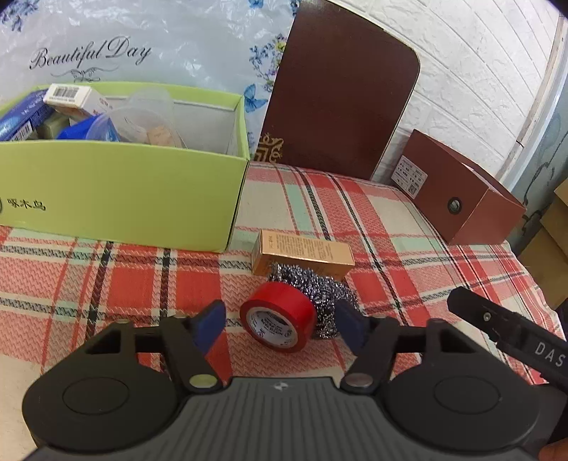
Need to know if the gold carton at (302, 253) is further from the camera than the steel wool scourer at (316, 287).
Answer: yes
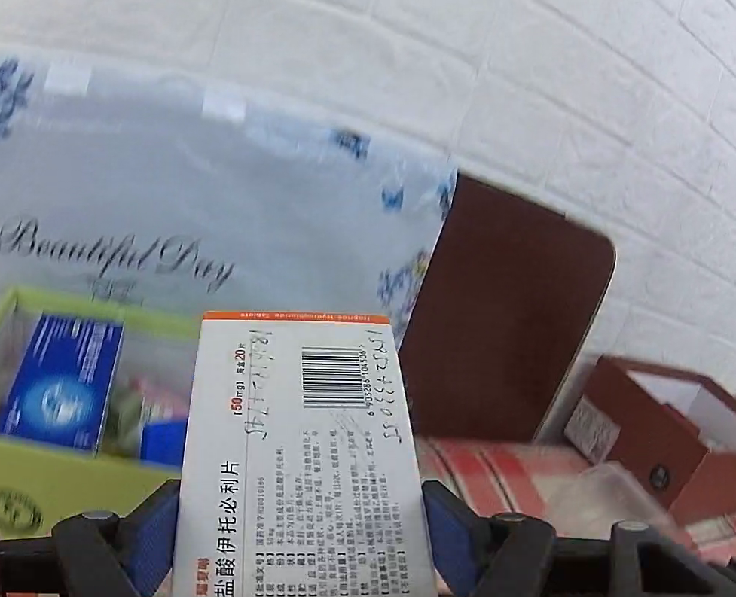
Need to know if the white medicine box at (304, 478) is further from the camera than the green box at (41, 470).
Answer: no
